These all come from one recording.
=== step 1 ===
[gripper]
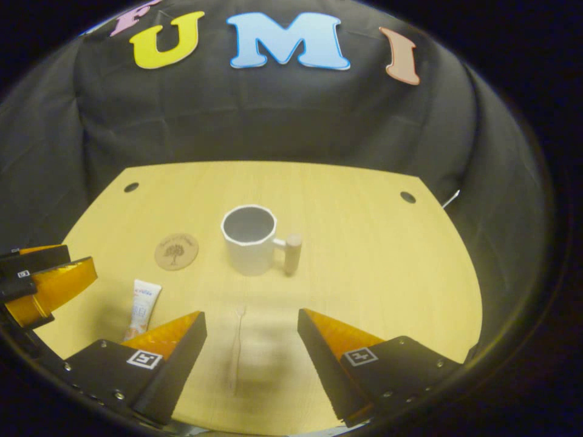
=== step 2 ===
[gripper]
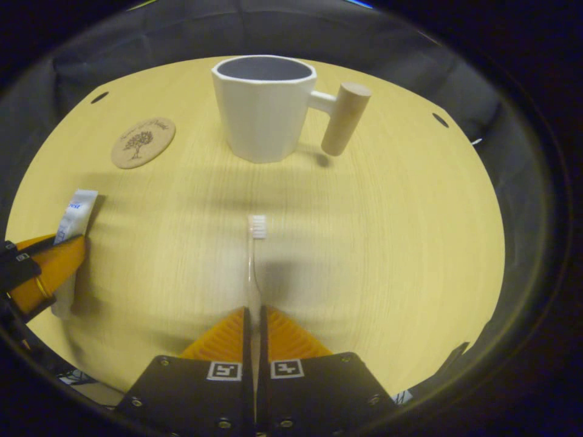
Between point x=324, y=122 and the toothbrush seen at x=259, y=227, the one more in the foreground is the toothbrush seen at x=259, y=227.
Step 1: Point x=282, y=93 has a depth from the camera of 47.2 cm.
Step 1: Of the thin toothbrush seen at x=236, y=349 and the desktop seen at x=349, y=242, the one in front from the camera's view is the thin toothbrush.
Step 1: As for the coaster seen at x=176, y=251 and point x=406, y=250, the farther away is point x=406, y=250.
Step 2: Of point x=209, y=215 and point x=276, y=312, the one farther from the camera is point x=209, y=215.
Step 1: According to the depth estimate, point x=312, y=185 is 53.0 cm from the camera.
